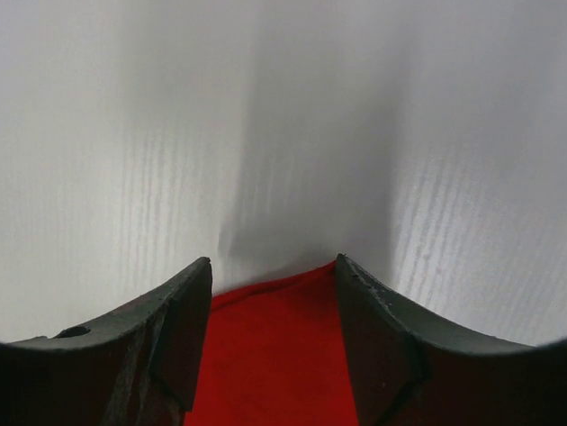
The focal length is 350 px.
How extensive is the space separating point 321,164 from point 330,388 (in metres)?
0.11

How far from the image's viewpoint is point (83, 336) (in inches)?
2.74

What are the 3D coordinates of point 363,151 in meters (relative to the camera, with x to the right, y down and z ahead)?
(0.032, -0.024, 0.140)

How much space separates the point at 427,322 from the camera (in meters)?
0.08

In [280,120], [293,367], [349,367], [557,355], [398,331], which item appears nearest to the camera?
[557,355]

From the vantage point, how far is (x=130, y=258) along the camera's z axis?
172 millimetres

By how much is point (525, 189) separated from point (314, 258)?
3.42 inches

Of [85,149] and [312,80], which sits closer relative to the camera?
[312,80]

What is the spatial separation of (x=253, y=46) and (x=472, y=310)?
14.2cm

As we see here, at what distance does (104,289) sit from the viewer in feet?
0.59

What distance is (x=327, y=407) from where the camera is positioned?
16.9 centimetres

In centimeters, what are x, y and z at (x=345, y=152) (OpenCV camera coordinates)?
(2.5, -2.4, 14.2)

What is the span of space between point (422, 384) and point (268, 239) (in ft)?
0.33

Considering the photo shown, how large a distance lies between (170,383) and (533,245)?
141mm

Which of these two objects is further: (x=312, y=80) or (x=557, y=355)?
(x=312, y=80)

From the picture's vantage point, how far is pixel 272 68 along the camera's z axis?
13.8 centimetres

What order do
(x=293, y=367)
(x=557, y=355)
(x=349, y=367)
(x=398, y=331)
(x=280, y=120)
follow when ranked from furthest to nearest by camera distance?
1. (x=293, y=367)
2. (x=280, y=120)
3. (x=349, y=367)
4. (x=398, y=331)
5. (x=557, y=355)

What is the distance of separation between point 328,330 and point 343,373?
23 millimetres

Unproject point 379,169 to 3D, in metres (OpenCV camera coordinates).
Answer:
(0.038, -0.017, 0.141)

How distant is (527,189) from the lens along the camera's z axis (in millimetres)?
134

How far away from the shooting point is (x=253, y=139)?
14.7 cm

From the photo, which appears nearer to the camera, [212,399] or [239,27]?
[239,27]

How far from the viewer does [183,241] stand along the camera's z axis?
6.48 inches
